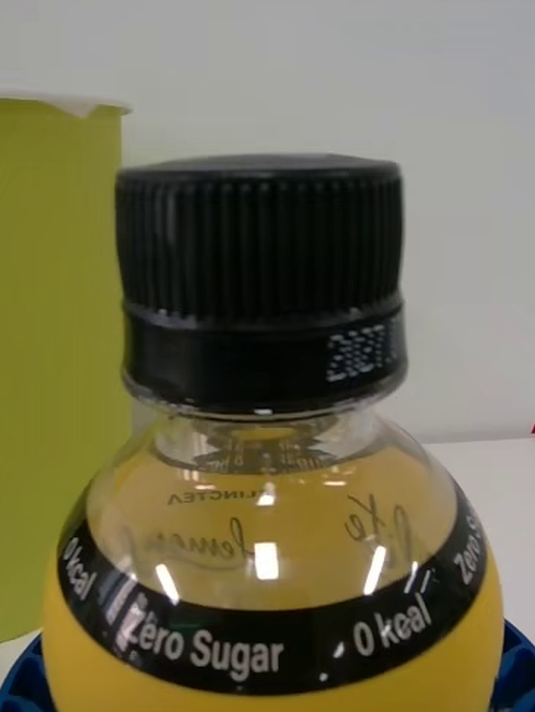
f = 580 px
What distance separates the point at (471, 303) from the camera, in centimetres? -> 40.5 cm, roughly.
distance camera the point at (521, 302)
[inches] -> Looks like 16.0 in.
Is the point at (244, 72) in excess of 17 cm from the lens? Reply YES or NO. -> YES
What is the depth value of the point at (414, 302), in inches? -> Estimated at 15.8 in.
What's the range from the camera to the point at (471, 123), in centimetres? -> 36.4 cm.
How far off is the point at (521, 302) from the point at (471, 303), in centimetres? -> Straight line: 3.7 cm.
